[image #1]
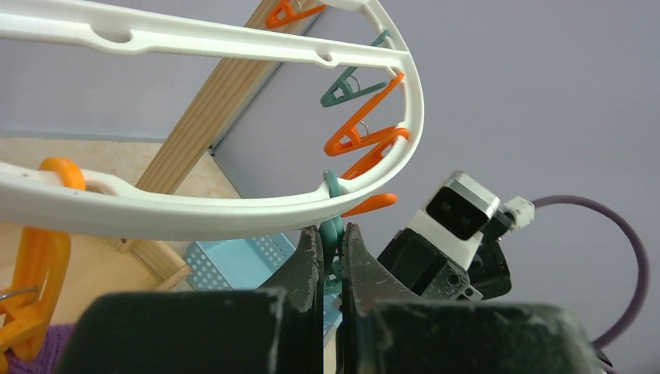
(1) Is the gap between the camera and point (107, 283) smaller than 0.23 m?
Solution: no
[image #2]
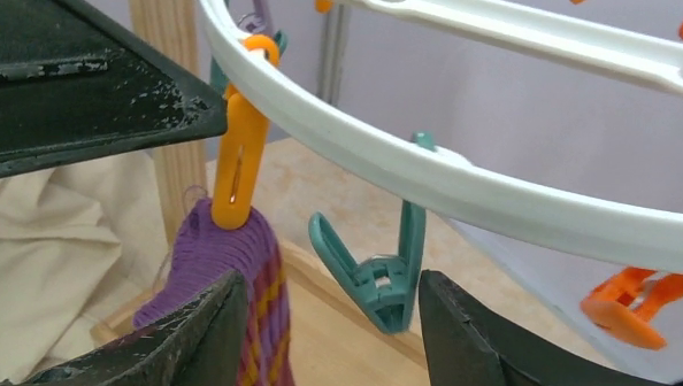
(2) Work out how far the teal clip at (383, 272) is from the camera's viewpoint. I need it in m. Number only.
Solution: 0.151
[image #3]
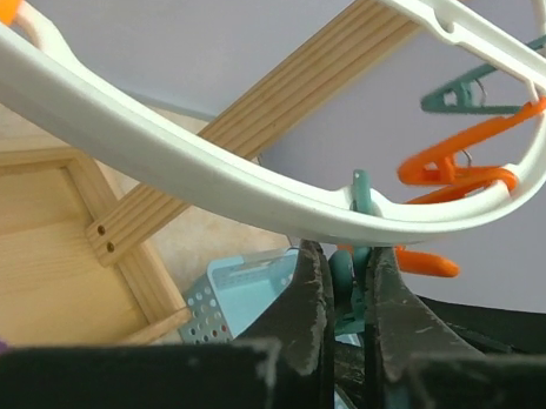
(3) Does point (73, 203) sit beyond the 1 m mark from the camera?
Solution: no
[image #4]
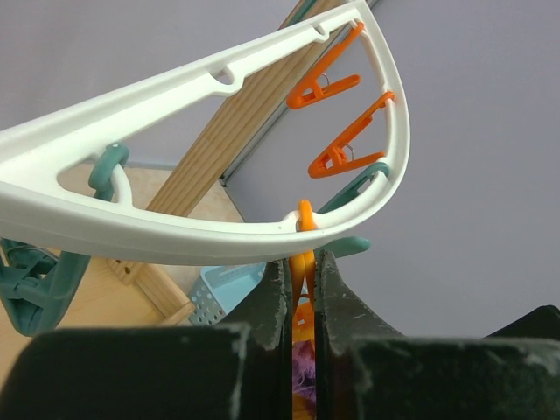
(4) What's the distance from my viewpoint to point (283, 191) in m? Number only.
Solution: 0.932
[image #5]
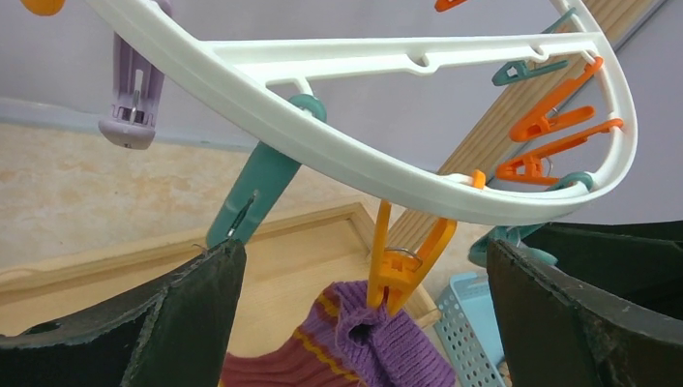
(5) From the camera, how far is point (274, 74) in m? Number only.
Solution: 0.122
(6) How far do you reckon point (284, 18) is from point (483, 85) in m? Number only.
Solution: 0.416
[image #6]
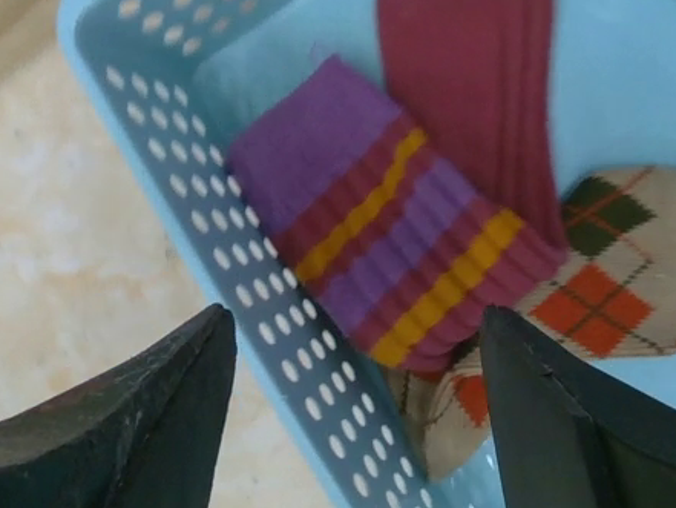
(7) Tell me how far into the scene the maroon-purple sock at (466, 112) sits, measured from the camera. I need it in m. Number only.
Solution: 0.264
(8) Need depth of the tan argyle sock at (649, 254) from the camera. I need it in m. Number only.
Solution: 0.255
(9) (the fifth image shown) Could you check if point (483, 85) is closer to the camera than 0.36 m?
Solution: no
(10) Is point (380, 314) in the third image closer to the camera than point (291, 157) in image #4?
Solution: yes
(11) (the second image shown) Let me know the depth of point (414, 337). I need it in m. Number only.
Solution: 0.547
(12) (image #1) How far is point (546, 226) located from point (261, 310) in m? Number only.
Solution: 0.749
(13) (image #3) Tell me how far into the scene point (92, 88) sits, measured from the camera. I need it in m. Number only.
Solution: 0.085
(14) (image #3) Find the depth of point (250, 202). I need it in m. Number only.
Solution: 0.103
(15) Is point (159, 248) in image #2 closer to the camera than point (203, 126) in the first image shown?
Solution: no
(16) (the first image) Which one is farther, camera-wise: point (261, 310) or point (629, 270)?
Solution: point (629, 270)
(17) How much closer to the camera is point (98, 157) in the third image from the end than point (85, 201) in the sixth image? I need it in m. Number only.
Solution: 0.211
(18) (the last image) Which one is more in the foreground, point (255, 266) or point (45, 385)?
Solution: point (255, 266)
